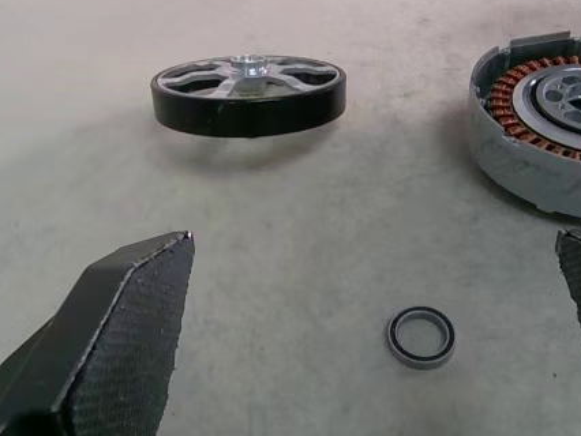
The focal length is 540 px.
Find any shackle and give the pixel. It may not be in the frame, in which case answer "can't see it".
can't see it
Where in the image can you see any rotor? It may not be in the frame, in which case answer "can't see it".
[248, 97]
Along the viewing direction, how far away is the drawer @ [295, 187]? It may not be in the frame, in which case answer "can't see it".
can't see it
